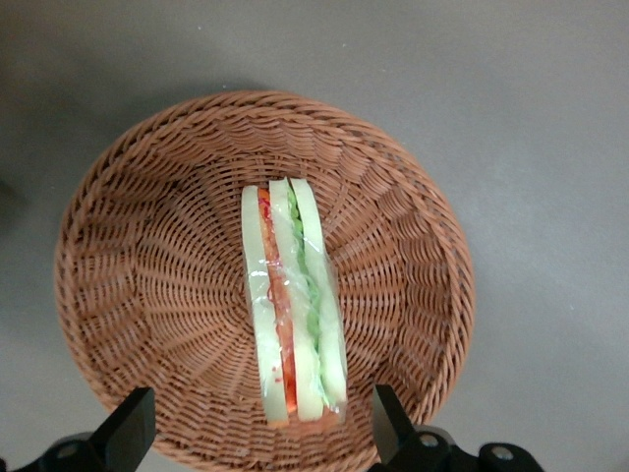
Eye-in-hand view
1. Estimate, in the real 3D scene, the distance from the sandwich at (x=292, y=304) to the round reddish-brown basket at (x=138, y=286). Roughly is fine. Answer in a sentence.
The sandwich at (x=292, y=304) and the round reddish-brown basket at (x=138, y=286) are 161 mm apart.
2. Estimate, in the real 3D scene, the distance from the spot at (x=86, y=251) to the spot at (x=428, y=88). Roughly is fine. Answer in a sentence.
The spot at (x=86, y=251) and the spot at (x=428, y=88) are 269 mm apart.
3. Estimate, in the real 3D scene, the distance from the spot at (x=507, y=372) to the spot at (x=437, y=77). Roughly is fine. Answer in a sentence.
The spot at (x=507, y=372) and the spot at (x=437, y=77) are 246 mm apart.
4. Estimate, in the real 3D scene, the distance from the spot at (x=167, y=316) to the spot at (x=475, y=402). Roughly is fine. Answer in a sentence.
The spot at (x=167, y=316) and the spot at (x=475, y=402) are 273 mm apart.
